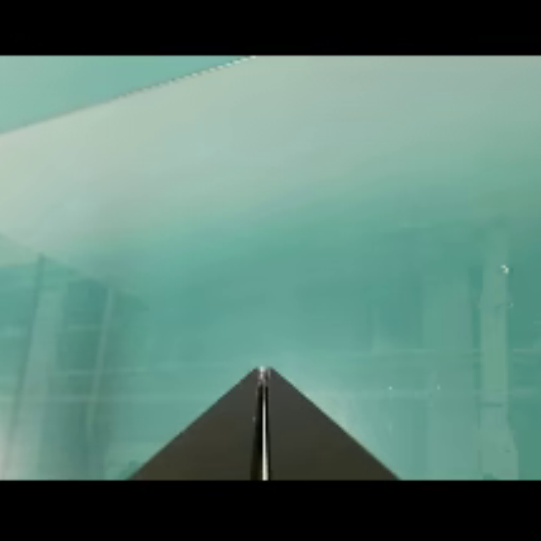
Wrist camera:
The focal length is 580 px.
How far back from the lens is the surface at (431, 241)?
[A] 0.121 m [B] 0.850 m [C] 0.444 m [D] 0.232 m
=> C
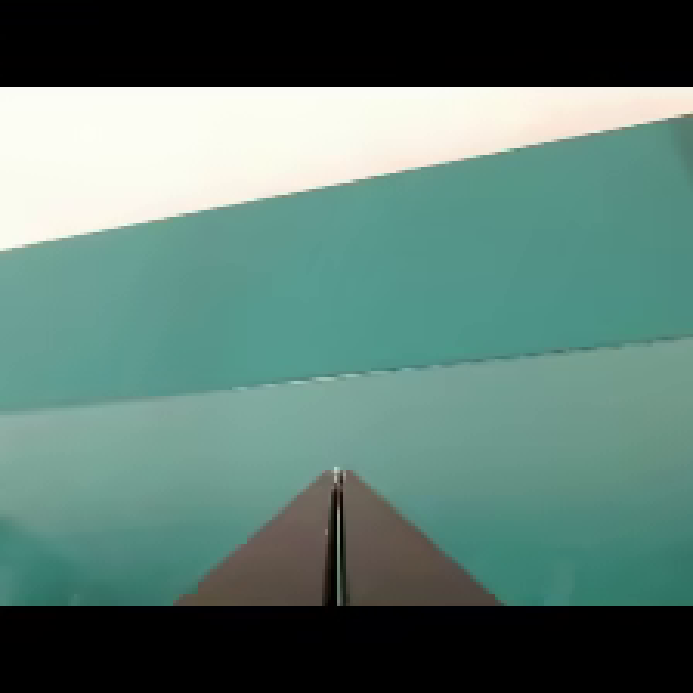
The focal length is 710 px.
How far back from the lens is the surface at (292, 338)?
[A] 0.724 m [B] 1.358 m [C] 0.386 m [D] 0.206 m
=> A
